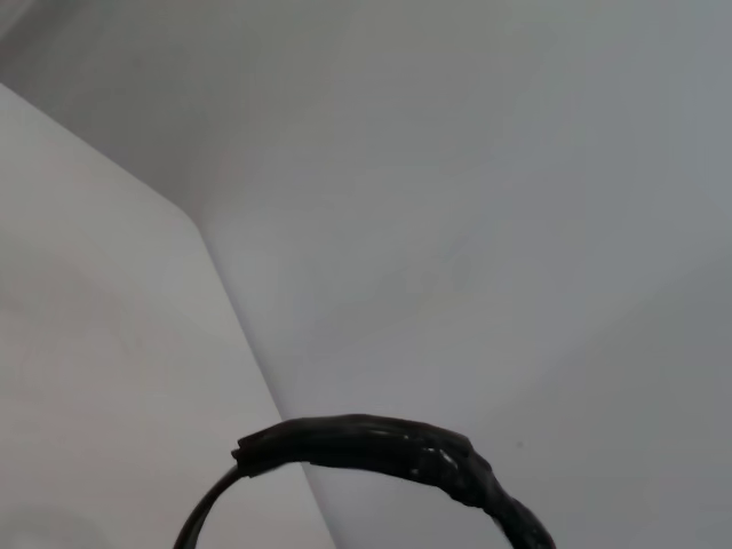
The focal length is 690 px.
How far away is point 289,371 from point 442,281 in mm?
164

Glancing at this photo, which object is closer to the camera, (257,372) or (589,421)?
(589,421)

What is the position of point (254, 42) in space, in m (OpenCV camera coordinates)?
(-0.148, -0.289, 0.863)

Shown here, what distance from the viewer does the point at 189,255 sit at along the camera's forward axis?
0.694 meters

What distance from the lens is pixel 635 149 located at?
0.528 m

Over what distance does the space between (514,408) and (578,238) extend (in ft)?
0.451

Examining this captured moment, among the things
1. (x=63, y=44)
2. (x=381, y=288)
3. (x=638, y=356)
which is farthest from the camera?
(x=63, y=44)

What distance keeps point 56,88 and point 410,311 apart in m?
0.821

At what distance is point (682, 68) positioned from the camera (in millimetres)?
531

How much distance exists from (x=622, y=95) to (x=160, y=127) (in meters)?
0.598

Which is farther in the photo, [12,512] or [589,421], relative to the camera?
[589,421]

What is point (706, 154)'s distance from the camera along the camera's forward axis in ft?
1.626

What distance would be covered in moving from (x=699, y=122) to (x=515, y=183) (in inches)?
5.55

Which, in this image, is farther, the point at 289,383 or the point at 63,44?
the point at 63,44

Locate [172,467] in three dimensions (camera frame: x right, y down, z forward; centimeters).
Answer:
(-12.2, 11.5, 42.1)

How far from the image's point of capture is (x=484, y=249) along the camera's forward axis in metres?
0.567

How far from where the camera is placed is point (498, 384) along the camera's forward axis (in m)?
0.516

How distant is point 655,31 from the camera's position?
556 mm

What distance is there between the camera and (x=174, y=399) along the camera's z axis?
47.6 centimetres

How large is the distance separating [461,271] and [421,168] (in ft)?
0.391

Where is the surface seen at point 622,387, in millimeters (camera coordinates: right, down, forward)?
(167, 74, 467)

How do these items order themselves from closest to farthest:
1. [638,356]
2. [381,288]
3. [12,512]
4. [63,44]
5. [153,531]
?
[12,512] < [153,531] < [638,356] < [381,288] < [63,44]

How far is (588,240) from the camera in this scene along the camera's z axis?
520mm
